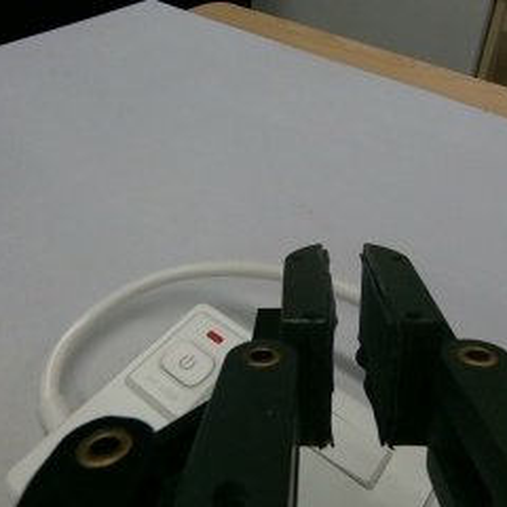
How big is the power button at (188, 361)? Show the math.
True size ≈ 1.2 cm
Opposite edges: (174, 377), (199, 351)
Size in pixels = √((199 - 174)² + (377 - 351)²) = 36 px
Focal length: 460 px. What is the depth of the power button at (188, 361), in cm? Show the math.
Distance from the camera = focal length × true size / size in pixels = 460 × 1.2 / 36 = 15.3 cm
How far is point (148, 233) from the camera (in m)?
0.246
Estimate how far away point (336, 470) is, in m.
0.136
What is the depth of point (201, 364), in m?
0.159
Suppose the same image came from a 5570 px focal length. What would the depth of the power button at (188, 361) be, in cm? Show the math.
Distance from the camera = focal length × true size / size in pixels = 5570 × 1.2 / 36 = 185.7 cm
